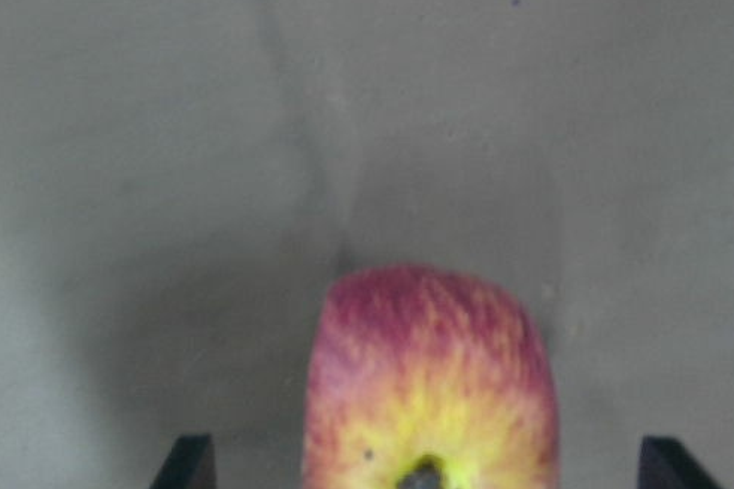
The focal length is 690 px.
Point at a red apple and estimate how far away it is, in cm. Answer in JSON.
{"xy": [431, 468], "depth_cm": 13.1}
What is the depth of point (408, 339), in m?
0.13
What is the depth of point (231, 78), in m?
0.18
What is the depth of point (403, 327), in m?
0.13
